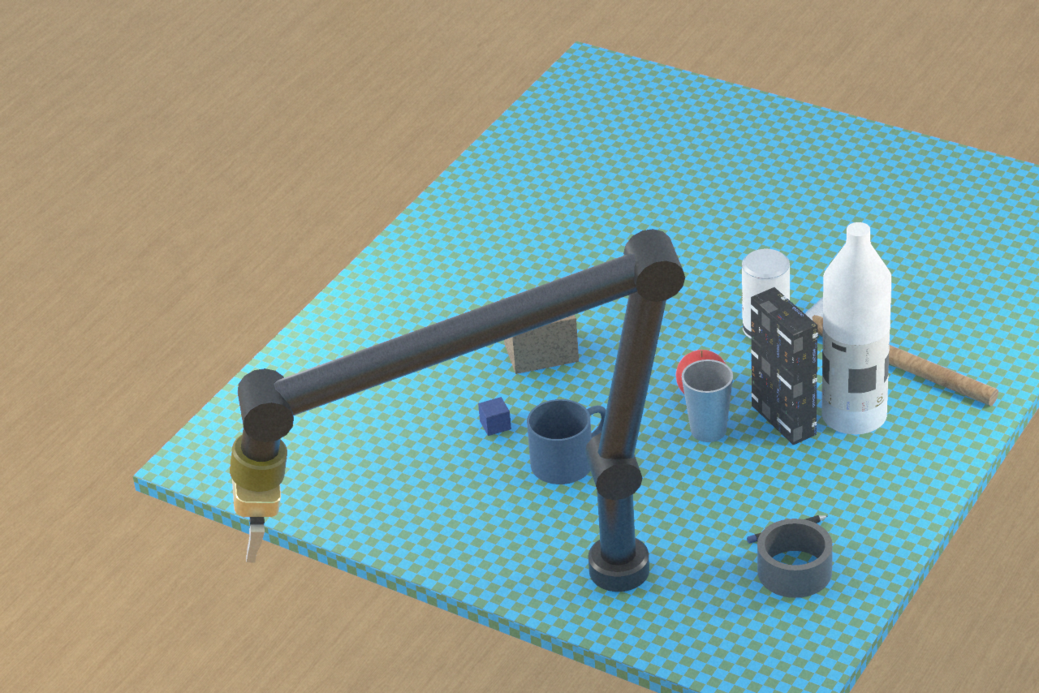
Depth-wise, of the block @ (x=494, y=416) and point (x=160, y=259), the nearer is the block @ (x=494, y=416).
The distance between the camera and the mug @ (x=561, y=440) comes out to 3.42 m.
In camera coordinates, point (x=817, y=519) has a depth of 3.37 m.
